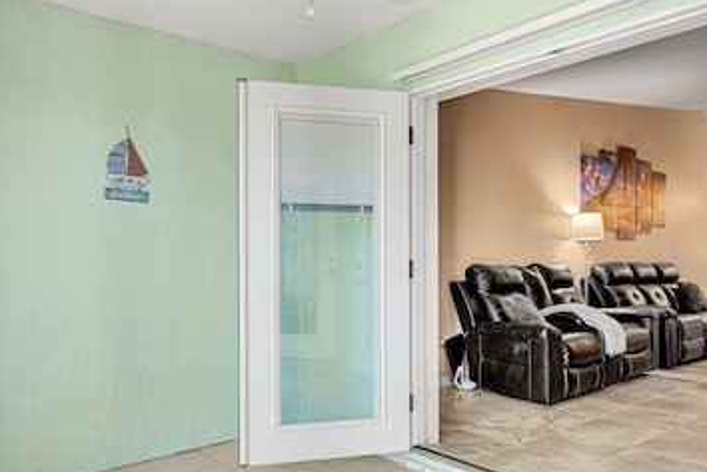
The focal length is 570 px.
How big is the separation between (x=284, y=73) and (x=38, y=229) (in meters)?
1.88

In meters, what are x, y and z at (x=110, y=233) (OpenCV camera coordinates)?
(-1.32, -0.01, 3.21)

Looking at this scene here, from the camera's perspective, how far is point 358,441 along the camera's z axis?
3103 mm

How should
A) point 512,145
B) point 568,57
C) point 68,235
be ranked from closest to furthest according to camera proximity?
1. point 568,57
2. point 68,235
3. point 512,145

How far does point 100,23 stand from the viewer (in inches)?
126

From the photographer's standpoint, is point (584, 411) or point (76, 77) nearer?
point (76, 77)

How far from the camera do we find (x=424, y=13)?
3.12 metres

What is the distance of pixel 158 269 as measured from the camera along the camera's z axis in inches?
133

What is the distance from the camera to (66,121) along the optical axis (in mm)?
3079

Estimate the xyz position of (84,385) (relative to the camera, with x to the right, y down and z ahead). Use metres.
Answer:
(-1.42, 0.80, 3.11)

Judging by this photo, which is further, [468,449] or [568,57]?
[468,449]

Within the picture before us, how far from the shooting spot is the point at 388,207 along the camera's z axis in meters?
3.17

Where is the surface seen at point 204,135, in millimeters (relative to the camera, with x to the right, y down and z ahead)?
(-898, -612, 3556)

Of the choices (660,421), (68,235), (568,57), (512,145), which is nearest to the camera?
(568,57)

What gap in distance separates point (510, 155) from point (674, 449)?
308 cm

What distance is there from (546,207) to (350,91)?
3365 millimetres

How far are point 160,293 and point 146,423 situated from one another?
0.74 m

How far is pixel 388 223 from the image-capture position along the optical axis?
3.17m

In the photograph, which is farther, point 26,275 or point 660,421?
point 660,421

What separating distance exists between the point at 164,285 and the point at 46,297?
616mm

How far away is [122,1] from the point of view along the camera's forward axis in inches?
119

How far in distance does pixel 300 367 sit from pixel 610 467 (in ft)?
5.72

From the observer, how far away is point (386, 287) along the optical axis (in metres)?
3.17
